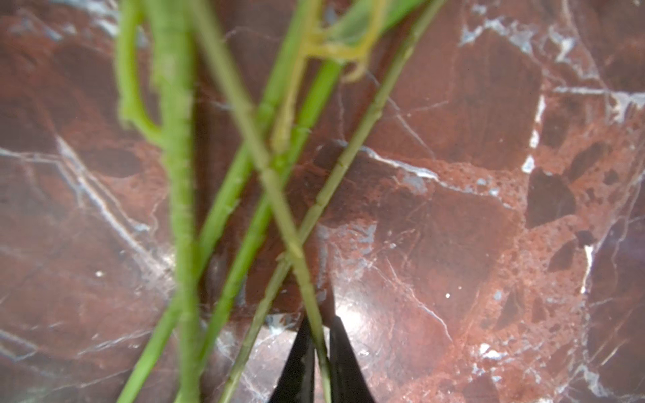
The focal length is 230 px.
What's the depth of point (236, 95) in this frame in millimeters?
Answer:
70 mm
What's the range from the camera to point (120, 168) in millimeters?
Answer:
71 mm
Depth ordering question: point (217, 257) in front of point (525, 261) relative to the camera? Reply YES or NO.
Answer:
YES
Given 100 mm, is point (280, 218) nearer the camera than that? Reply YES or NO.
Answer:
YES
Using depth, how far is point (120, 168) from point (295, 280) in millimeters?
Answer:
69 mm
What's the range from the camera to point (368, 339) in millimeters?
Answer:
104 mm
How far off is point (295, 280) from whoever took this picture in millimeters?
Answer:
90 mm
How much distance lies between point (280, 218) and point (236, 95), point to point in millimeters?
Answer:
40 mm
